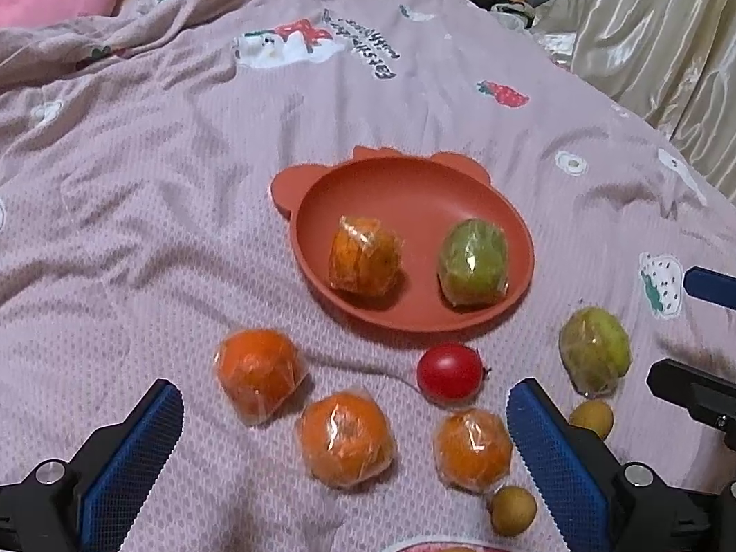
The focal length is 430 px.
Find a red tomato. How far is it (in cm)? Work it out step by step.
Position in the image: (448, 372)
Edge pixels: (451, 343), (451, 402)
Size in pixels = 402 - 343 = 59 px
True size: about 2.9 cm
Distance = focal length * true size / size in pixels = 430 * 2.9 / 59 = 21.1 cm
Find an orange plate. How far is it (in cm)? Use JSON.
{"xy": [418, 197], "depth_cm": 29.0}
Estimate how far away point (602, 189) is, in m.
0.324
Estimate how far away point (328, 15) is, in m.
0.548
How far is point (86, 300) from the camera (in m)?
0.206
